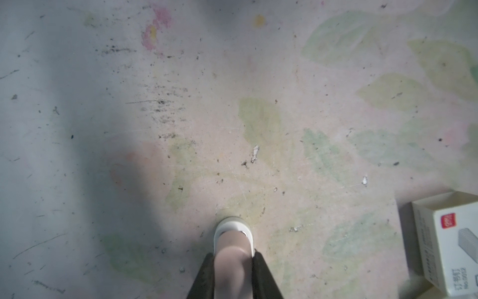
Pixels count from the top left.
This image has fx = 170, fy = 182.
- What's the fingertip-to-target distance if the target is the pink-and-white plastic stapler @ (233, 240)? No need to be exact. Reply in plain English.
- The pink-and-white plastic stapler @ (233, 240) is 1 centimetre away.
